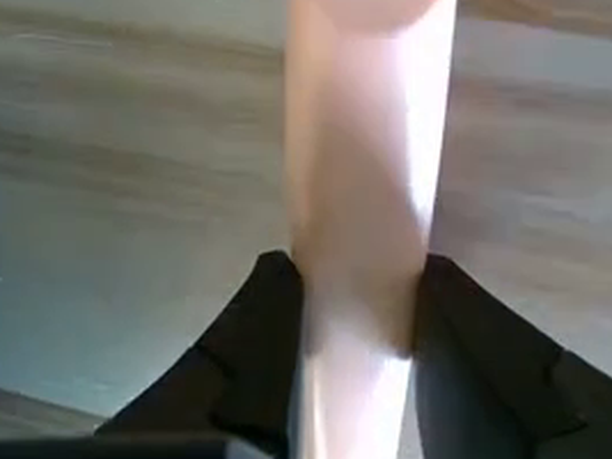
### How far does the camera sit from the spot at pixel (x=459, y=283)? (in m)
0.096 m.

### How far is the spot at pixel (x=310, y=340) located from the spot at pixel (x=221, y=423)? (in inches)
1.7 in.

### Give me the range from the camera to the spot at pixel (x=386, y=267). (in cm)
9.8 cm.

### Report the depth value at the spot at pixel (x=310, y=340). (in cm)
10.4 cm.

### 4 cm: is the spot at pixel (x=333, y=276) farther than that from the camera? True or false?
True.

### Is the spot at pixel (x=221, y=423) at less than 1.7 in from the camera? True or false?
False.

